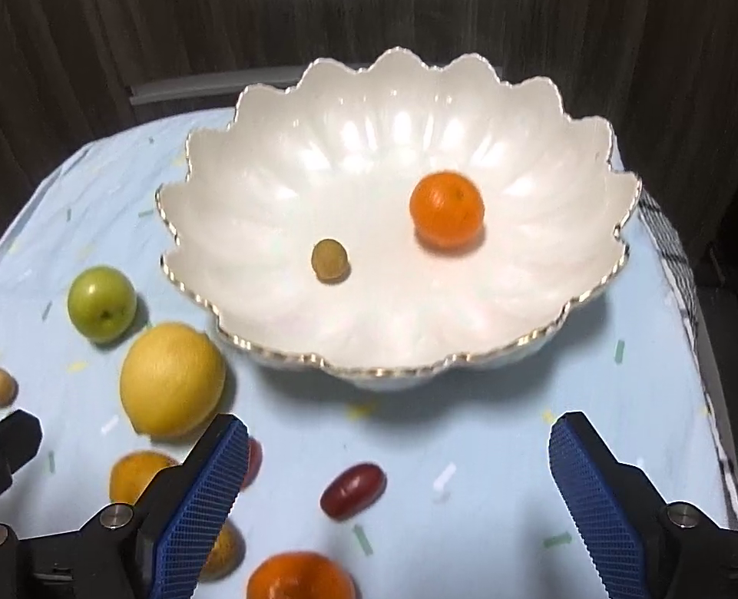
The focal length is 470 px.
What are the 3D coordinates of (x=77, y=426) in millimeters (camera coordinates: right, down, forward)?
(-180, 78, 246)

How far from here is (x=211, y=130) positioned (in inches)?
12.12

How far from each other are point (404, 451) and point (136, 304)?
0.190 m

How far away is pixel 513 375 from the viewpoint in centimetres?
24.4

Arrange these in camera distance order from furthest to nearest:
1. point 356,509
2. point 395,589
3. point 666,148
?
point 666,148 > point 356,509 > point 395,589

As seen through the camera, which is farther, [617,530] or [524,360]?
[524,360]

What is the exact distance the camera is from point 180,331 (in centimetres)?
22.8

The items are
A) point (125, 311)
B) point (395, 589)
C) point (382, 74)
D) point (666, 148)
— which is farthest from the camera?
point (666, 148)

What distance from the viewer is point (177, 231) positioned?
255mm

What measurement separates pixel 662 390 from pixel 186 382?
247 mm

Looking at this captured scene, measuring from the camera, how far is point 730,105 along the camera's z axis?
1.643 ft

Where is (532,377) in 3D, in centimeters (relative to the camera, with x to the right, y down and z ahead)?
(8.7, 4.2, 24.1)

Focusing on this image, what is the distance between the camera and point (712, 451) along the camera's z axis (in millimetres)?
192

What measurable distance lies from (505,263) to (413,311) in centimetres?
6.8

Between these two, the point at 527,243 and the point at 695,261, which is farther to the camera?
the point at 695,261

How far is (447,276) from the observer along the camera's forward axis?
0.285 metres

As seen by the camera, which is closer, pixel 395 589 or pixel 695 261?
pixel 395 589

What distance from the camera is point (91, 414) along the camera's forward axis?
0.251 meters

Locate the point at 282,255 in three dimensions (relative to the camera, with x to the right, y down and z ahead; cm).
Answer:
(-5.7, -2.9, 30.7)

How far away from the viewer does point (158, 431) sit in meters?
0.218

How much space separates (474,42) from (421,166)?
307 millimetres

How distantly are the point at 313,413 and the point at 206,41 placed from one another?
22.89 inches

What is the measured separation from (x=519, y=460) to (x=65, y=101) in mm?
885
